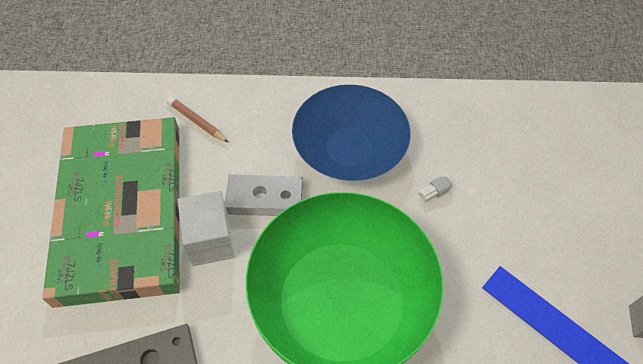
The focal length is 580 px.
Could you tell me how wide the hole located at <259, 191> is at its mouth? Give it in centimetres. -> Approx. 1.4 cm
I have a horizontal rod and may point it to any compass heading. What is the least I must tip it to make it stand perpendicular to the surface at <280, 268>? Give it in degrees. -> Approx. 44°
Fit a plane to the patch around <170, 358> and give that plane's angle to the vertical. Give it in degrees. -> Approx. 90°
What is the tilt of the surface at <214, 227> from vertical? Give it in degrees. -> Approx. 90°
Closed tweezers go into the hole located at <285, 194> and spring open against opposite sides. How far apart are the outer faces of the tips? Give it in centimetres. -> Approx. 1.0 cm
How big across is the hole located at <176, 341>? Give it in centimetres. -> Approx. 0.8 cm
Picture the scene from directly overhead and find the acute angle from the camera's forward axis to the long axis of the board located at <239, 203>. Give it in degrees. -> Approx. 89°
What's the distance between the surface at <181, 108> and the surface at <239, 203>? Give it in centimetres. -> Approx. 13.9 cm
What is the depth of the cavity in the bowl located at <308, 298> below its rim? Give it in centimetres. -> Approx. 5.3 cm
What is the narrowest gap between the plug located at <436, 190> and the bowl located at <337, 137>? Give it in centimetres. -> Approx. 3.6 cm
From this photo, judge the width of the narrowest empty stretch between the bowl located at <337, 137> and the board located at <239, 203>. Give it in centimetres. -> Approx. 1.6 cm
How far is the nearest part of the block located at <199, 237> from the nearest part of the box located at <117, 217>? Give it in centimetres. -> Approx. 0.8 cm
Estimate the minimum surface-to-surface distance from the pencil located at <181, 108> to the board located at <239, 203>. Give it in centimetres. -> Approx. 4.5 cm
